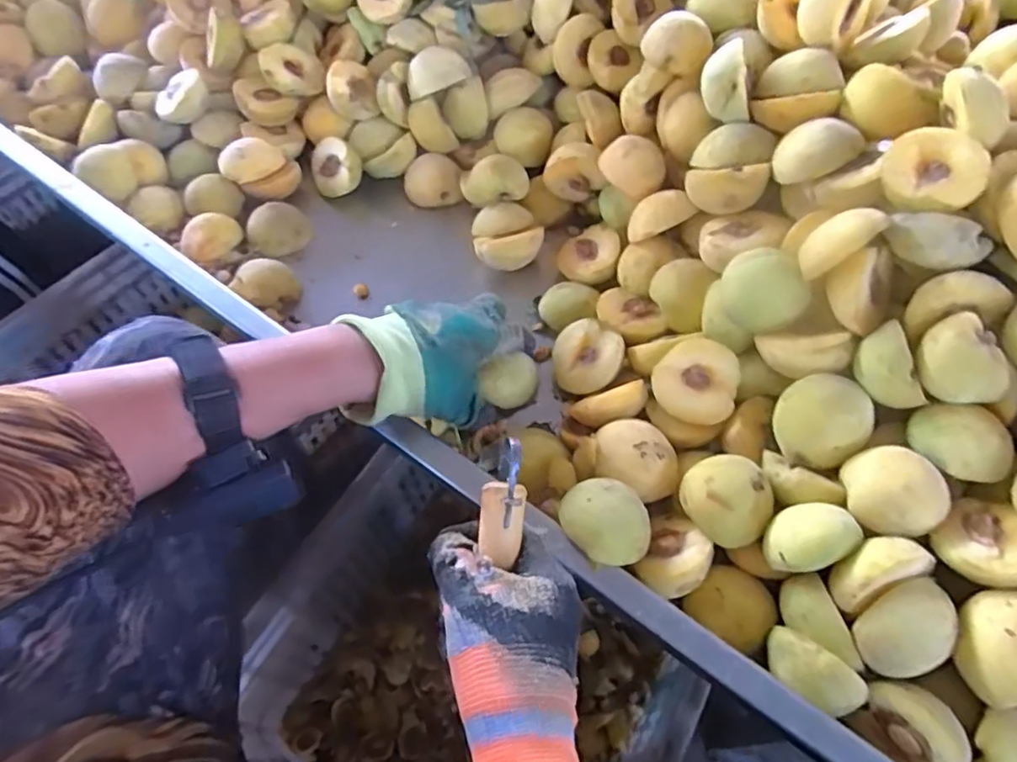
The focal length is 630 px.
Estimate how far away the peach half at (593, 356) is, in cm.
52.5
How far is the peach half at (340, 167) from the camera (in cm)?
63.7
